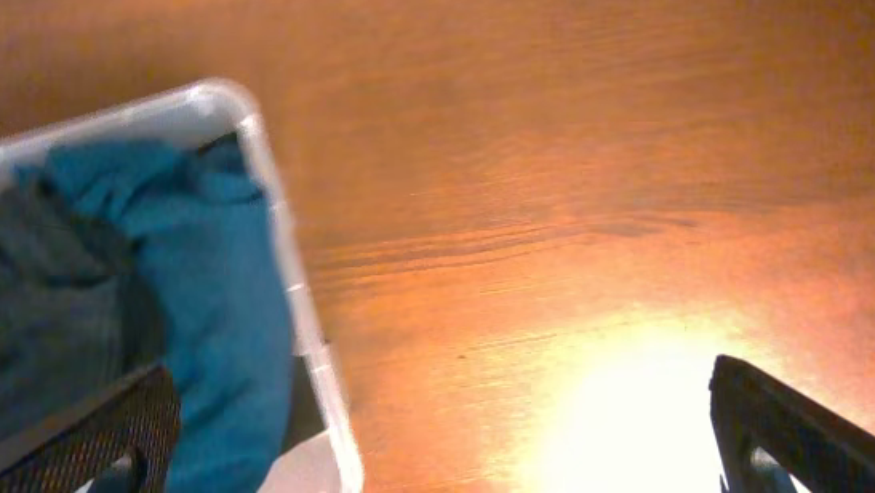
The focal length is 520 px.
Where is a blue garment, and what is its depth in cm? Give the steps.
Position in the image: (181, 199)
Edge pixels: (123, 143), (270, 463)
Size in the image = sqrt((270 - 123)**2 + (463 - 143)**2) = 352 px
Physical size ~ 22.5 cm
Depth = focal length * physical size / size in the image = 520 * 22.5 / 352 = 33.2 cm
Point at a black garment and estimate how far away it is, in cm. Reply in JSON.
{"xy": [39, 317], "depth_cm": 30.3}
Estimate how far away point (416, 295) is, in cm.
44.8
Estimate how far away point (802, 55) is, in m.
0.486
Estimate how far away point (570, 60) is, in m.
0.479
